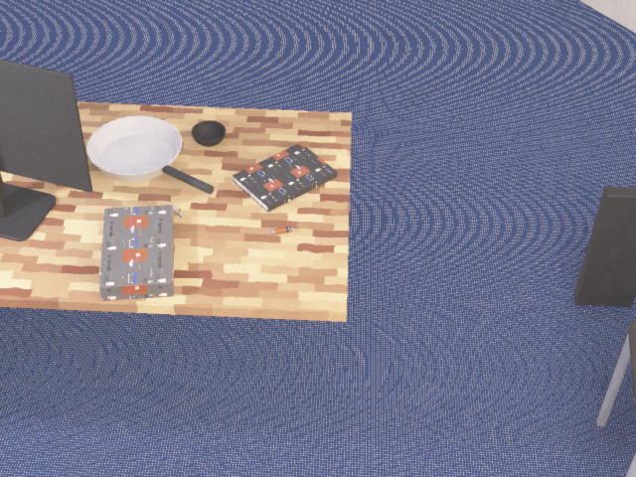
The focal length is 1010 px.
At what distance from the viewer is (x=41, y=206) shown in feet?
7.991

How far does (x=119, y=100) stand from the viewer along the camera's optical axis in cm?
422.0

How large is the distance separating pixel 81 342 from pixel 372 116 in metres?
1.586

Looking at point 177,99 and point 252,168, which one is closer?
point 252,168

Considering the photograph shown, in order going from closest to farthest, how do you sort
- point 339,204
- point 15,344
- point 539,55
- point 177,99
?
point 339,204
point 15,344
point 177,99
point 539,55

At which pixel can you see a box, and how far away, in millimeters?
(137,252), 2278 millimeters

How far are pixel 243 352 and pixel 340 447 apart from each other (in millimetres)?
473

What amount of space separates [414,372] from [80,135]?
1.474 metres

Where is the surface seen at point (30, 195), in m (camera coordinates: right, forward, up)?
(-0.703, 2.463, 0.106)

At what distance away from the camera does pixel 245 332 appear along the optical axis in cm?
331.7

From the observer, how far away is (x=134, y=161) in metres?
2.574

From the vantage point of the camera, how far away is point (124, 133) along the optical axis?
264.5cm

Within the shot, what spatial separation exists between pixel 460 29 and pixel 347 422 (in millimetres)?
2297

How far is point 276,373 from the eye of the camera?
3197 mm

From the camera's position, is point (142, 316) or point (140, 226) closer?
point (140, 226)

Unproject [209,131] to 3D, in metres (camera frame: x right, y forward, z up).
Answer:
(-0.287, 2.661, 0.282)

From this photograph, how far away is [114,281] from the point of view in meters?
2.212

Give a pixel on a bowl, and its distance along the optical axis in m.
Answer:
(209, 133), 2.660 m

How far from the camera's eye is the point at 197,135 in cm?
264.3
